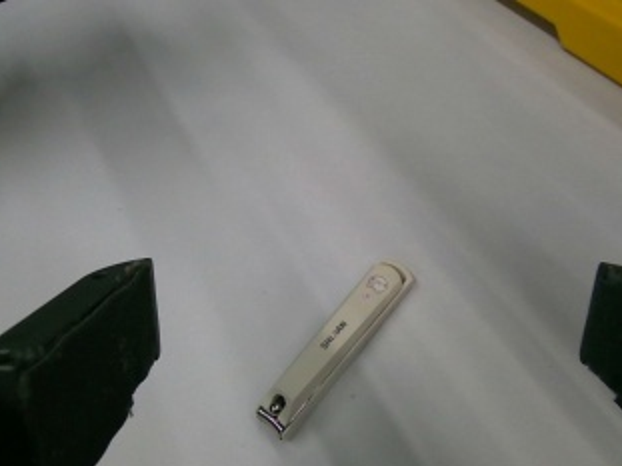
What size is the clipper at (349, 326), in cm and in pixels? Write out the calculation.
True size ≈ 6.9 cm
Endpoints: (270, 425), (398, 266)
Size in pixels = √((398 − 270)² + (425 − 266)²) = 204 px
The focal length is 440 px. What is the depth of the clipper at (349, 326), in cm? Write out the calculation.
Depth = focal length × true size / size in pixels = 440 × 6.9 / 204 = 14.9 cm
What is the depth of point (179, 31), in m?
0.27
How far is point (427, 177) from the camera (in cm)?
18.8
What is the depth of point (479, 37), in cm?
22.9
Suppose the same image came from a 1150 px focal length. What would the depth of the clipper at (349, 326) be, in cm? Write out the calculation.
Depth = focal length × true size / size in pixels = 1150 × 6.9 / 204 = 38.9 cm
